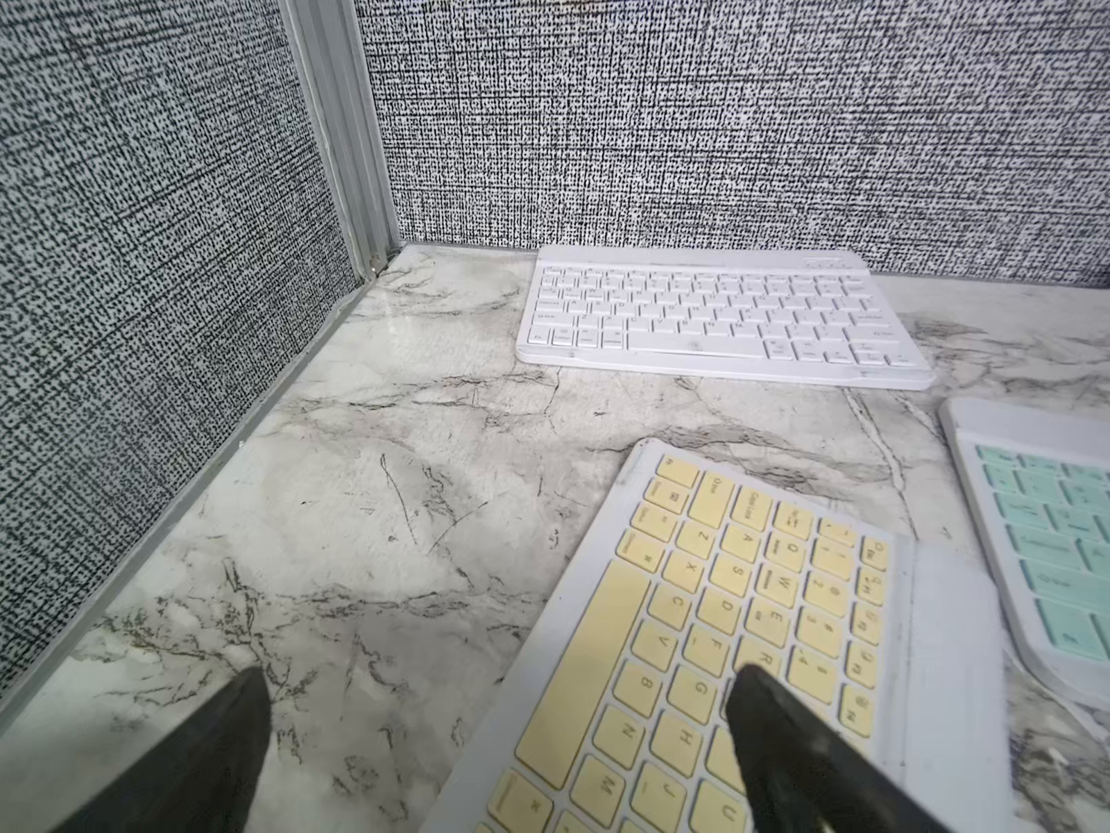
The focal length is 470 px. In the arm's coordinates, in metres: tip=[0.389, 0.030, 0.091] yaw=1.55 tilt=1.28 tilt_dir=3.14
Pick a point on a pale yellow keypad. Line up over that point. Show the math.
Pale yellow keypad: pixel (677, 741)
Where the gripper would land: (504, 788)
Offset right in the image ~ 0.059 m
Offset up in the image ~ 0.011 m
Image right, in the arm's axes = (cos(yaw), sin(yaw)) = (cos(1.55), sin(1.55)) = (0.021, 1.000)
Image up, in the arm's axes = (-sin(yaw), cos(yaw)) = (-1.000, 0.021)
Move = offset right * image right + offset up * image up = 0.059 * (0.021, 1.000) + 0.011 * (-1.000, 0.021) = (-0.010, 0.059) m
Target = tip + move = (0.389, 0.030) + (-0.010, 0.059) = (0.379, 0.089) m
Distance to move = sqrt((-0.010)**2 + 0.059**2) = 0.060 m
Lined up before moving (within 0.02 m)? 0.060 >= 0.02, so no
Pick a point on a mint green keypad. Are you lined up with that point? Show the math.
Mint green keypad: pixel (1038, 493)
Where the gripper would land: (504, 788)
Offset right in the image ~ 0.249 m
Offset up in the image ~ 0.101 m
Image right, in the arm's axes = (cos(yaw), sin(yaw)) = (cos(1.55), sin(1.55)) = (0.021, 1.000)
Image up, in the arm's axes = (-sin(yaw), cos(yaw)) = (-1.000, 0.021)
Move = offset right * image right + offset up * image up = 0.249 * (0.021, 1.000) + 0.101 * (-1.000, 0.021) = (-0.096, 0.251) m
Target = tip + move = (0.389, 0.030) + (-0.096, 0.251) = (0.293, 0.281) m
Distance to move = sqrt((-0.096)**2 + 0.251**2) = 0.269 m
Lined up (within 0.02 m)? 0.269 >= 0.02, so no
